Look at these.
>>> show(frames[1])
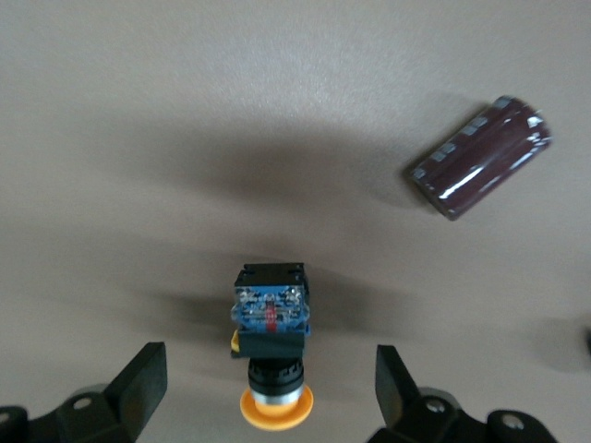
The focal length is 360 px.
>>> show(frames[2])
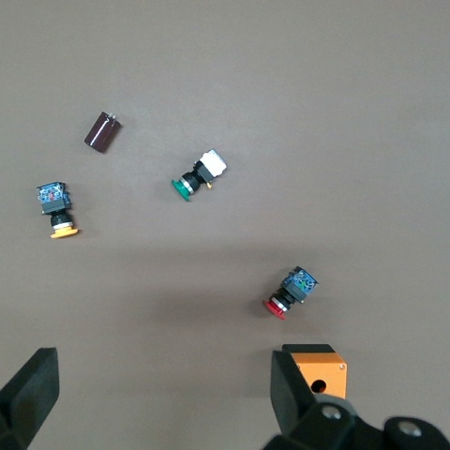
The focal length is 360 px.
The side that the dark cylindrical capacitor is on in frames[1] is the right.
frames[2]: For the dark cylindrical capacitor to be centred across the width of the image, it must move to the right.
